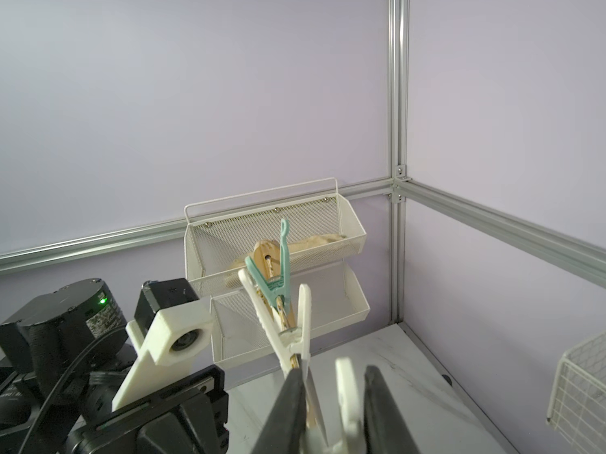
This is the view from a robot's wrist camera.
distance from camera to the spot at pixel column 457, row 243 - 52 centimetres
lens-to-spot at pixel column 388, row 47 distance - 58 centimetres
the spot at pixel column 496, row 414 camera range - 51 centimetres
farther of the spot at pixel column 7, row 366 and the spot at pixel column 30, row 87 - the spot at pixel column 30, row 87
